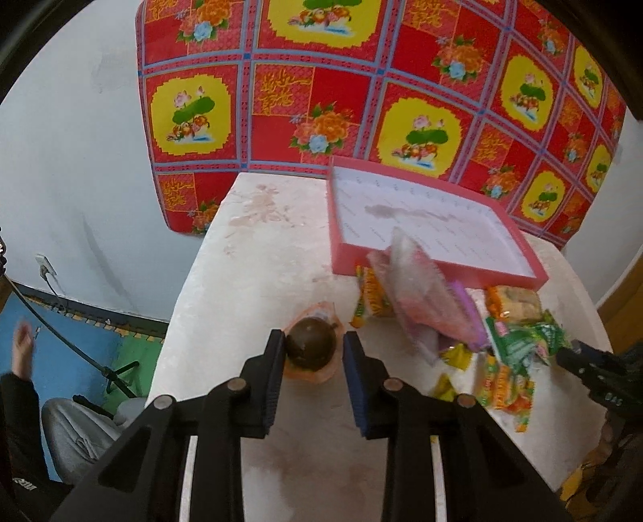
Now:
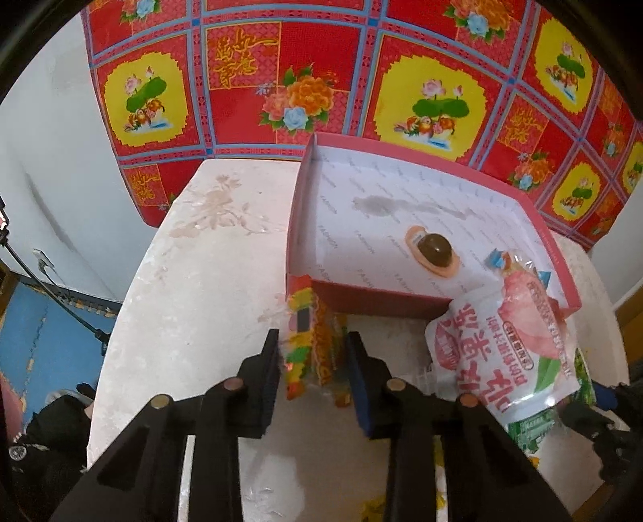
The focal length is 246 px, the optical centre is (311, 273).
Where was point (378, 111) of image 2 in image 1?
[381, 140]
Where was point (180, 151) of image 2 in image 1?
[217, 163]
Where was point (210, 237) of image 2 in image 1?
[263, 227]
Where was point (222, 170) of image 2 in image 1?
[259, 181]
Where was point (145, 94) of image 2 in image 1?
[193, 110]
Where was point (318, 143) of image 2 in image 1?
[335, 164]
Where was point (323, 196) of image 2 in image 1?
[343, 203]
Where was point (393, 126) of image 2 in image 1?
[391, 152]
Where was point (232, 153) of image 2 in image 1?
[264, 169]
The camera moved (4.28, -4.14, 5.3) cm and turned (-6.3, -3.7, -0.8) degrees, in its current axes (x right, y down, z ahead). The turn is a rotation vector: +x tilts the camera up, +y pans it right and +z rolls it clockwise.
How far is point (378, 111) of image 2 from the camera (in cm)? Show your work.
Match in image 1: (381, 140)
Lens distortion: too large to triangulate
Depth by eye ≈ 18.7 cm
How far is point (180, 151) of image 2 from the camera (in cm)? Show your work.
Match in image 1: (217, 163)
Lens distortion: too large to triangulate
Depth by eye ≈ 22.0 cm
